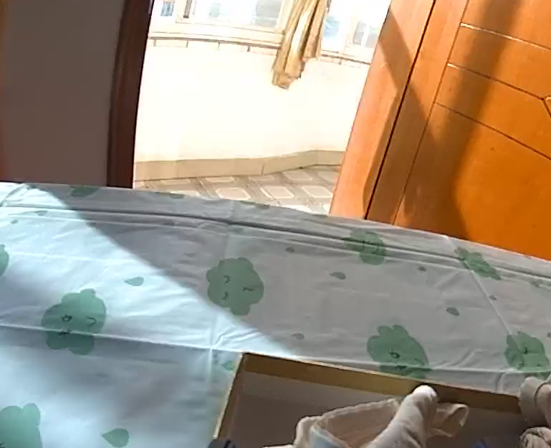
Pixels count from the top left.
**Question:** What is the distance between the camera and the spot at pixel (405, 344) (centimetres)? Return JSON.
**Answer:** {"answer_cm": 29.8}

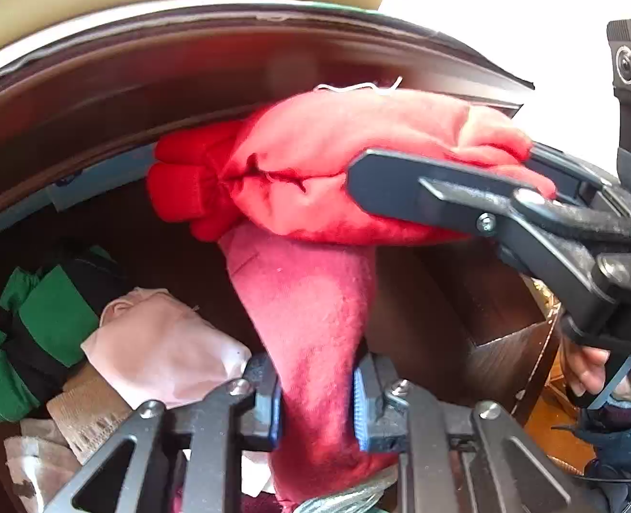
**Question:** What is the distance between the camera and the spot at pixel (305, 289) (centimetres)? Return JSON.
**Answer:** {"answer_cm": 9.9}

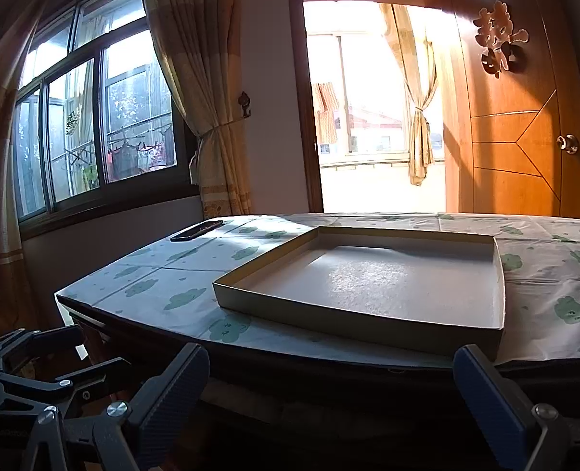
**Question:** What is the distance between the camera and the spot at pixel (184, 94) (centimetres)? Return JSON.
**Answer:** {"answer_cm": 113.9}

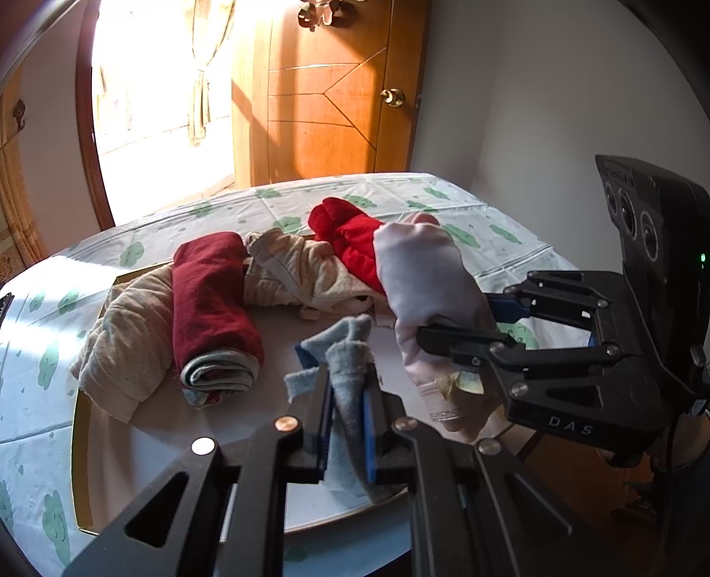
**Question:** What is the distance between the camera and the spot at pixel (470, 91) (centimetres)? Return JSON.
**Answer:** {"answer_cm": 67.4}

